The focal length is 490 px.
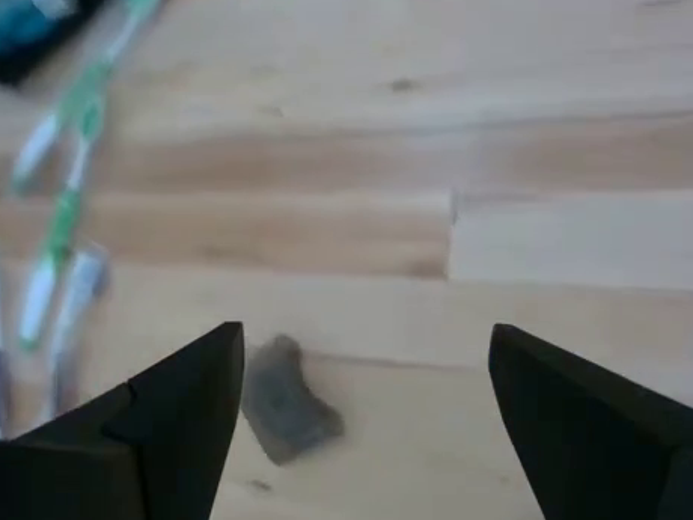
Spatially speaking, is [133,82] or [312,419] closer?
[312,419]

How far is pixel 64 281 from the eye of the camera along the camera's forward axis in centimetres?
32.9

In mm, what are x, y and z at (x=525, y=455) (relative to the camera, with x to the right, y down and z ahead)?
(33, 37, 93)

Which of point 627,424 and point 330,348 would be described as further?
point 330,348

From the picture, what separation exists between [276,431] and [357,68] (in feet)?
0.674

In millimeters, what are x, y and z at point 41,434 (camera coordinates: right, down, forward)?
(-38, 22, 59)

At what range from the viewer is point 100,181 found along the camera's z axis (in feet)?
1.069

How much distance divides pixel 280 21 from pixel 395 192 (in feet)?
0.421

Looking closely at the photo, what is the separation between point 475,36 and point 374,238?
117 millimetres

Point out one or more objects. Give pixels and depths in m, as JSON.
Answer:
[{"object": "block", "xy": [288, 409], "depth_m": 0.266}]

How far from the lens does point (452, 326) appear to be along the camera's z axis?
251 mm

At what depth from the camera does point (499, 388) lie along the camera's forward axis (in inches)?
4.06

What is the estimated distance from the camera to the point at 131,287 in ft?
1.026

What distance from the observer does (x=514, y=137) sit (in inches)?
9.75

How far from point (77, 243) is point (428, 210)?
24.0cm

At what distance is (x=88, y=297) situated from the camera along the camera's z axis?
32.3cm

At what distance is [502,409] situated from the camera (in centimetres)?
10.1

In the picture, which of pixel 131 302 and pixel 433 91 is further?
pixel 131 302
